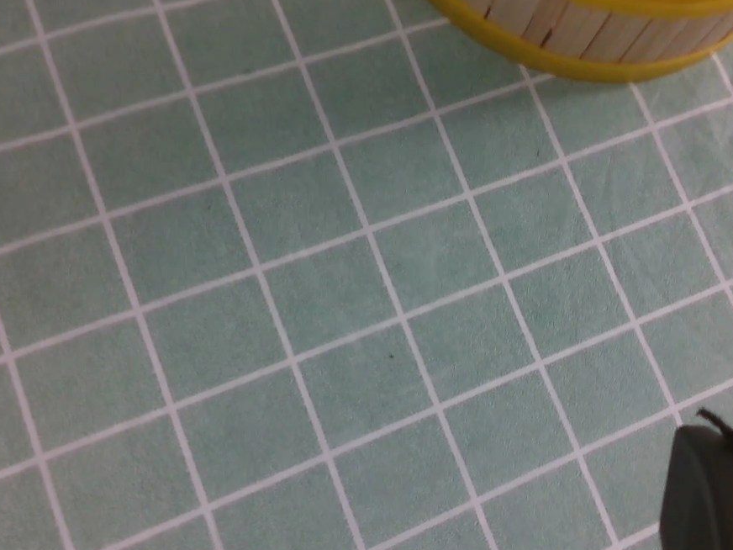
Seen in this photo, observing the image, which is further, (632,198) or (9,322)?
(632,198)

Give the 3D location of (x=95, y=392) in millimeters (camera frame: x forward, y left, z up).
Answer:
(295, 102, -44)

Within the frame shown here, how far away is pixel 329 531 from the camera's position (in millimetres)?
290

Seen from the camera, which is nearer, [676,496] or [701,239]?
[676,496]

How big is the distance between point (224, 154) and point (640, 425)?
0.210 meters

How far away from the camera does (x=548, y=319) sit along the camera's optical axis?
1.054 feet

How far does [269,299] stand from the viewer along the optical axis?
1.022 feet

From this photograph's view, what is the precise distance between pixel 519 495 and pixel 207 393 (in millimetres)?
130

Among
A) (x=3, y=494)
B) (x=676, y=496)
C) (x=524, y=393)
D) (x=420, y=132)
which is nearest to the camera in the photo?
(x=676, y=496)

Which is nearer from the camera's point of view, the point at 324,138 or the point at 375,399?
the point at 375,399

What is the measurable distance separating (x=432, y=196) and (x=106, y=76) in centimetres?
14.4

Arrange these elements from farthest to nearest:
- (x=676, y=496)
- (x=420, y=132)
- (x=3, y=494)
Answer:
(x=420, y=132)
(x=3, y=494)
(x=676, y=496)

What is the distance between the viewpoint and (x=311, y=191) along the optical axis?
325 millimetres

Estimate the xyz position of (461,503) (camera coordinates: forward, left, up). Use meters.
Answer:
(0.298, -0.038, -0.091)

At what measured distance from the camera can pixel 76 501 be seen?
0.285 m

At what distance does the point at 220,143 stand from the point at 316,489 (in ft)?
0.485

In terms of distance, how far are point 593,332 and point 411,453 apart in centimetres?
9.5

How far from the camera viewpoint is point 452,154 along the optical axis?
33.6cm

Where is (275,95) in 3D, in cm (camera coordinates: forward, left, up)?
(33.4, 3.9, 7.7)

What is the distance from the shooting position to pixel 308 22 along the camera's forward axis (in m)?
0.345

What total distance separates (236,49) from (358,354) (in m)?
0.143

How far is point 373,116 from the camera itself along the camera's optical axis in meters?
0.337

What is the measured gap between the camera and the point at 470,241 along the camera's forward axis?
0.327 m
